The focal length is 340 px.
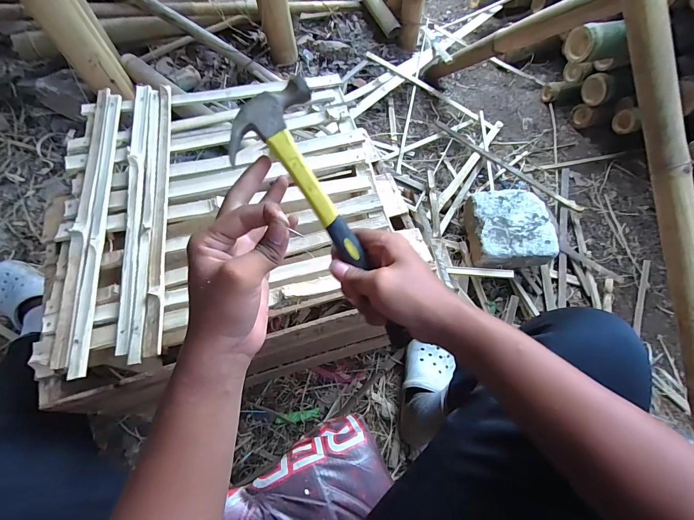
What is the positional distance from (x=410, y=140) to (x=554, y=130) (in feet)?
1.658

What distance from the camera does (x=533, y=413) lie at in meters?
0.283

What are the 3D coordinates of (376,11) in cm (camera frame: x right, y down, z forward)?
(10.7, -90.9, 124.7)

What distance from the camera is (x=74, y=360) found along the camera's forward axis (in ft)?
1.420

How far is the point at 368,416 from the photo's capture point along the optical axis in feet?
2.567

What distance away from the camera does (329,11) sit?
1.311 m

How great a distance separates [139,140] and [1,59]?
1.115m

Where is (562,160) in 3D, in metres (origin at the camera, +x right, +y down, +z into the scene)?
(0.712, -0.330, 1.128)

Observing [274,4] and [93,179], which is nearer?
[93,179]

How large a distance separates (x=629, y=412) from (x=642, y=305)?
847mm

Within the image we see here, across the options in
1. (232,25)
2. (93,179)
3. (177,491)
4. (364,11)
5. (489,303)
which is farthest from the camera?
(364,11)

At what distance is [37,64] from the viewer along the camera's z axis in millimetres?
1168

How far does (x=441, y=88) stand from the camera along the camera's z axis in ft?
4.031

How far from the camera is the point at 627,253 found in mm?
967

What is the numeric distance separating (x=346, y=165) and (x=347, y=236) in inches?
12.39

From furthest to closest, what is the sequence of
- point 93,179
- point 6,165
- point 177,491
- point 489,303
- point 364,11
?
1. point 364,11
2. point 6,165
3. point 489,303
4. point 93,179
5. point 177,491

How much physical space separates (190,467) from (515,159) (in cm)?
116.1

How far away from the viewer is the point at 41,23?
2.679 feet

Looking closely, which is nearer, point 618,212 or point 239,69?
point 618,212

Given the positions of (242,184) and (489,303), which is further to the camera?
(489,303)

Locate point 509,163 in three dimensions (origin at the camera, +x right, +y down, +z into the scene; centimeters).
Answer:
(51.5, -30.8, 108.4)

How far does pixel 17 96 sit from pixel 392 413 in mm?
1517

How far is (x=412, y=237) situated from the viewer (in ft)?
1.879
